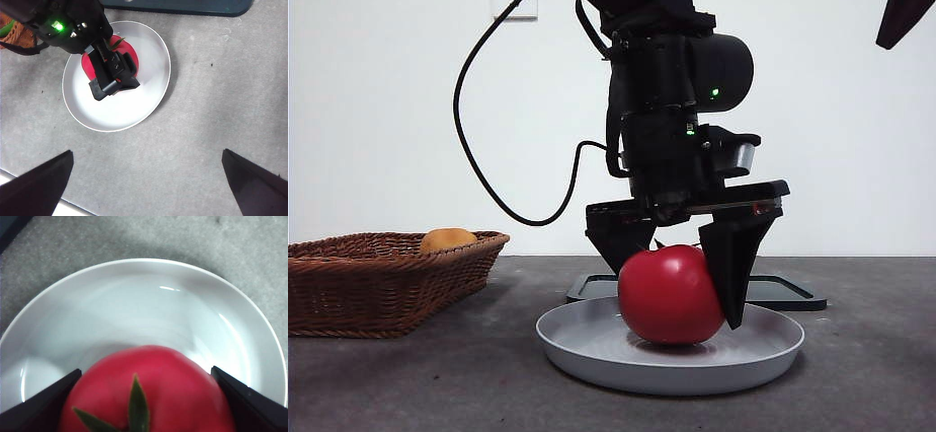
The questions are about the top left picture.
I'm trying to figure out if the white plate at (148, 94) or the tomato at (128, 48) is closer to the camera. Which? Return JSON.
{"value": "tomato"}
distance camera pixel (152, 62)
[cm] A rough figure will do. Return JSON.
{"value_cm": 32}
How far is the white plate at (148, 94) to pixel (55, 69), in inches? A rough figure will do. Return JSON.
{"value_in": 8}
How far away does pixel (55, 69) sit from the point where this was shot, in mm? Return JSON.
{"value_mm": 383}
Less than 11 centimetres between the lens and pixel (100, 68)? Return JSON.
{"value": false}
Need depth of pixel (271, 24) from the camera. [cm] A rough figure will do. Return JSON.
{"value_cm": 28}
